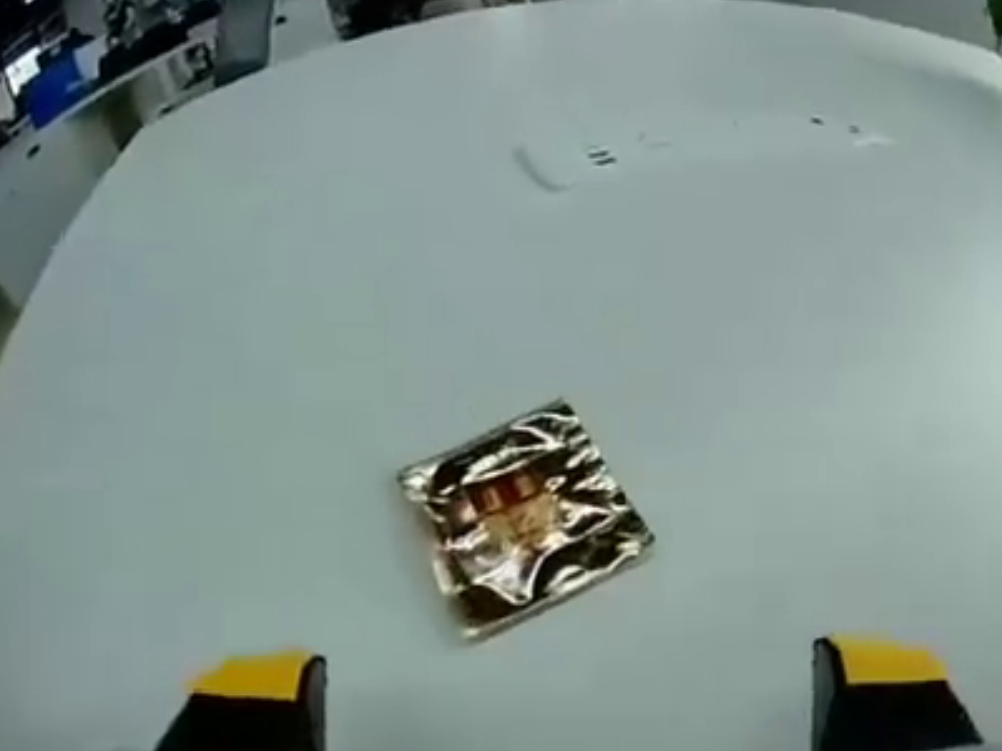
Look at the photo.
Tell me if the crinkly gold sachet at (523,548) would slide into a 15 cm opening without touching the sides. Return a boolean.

True

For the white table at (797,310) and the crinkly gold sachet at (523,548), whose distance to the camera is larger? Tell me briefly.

The white table is further away.

